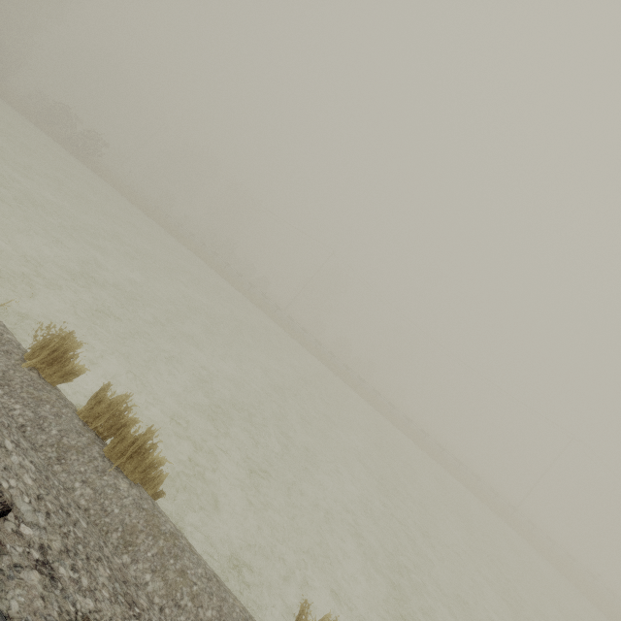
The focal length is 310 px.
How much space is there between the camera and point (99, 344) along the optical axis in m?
7.05

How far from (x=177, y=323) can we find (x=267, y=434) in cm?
567

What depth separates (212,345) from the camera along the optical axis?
1274 cm

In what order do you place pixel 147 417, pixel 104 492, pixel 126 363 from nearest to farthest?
pixel 104 492
pixel 147 417
pixel 126 363

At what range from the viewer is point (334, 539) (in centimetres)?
707

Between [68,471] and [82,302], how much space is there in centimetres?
680

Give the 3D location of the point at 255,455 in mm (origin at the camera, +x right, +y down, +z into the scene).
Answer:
(-1374, 3635, 7781)

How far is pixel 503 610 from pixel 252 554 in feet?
35.7

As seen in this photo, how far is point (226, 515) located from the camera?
539 centimetres

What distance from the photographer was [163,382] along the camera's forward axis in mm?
7617

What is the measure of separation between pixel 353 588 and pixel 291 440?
4517mm

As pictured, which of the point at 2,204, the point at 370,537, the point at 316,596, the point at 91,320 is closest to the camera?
the point at 316,596

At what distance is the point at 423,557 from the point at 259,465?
6.57 metres

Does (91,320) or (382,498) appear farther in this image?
(382,498)

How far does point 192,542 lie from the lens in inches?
176

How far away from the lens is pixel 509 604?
11.2 meters

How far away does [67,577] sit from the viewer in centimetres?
204

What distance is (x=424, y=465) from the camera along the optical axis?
2362cm

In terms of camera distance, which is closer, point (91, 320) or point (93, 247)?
point (91, 320)

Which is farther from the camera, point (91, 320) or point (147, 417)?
point (91, 320)

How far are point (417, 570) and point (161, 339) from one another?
395 inches

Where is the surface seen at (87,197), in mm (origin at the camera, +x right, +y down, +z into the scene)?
(-13884, -7048, 19359)
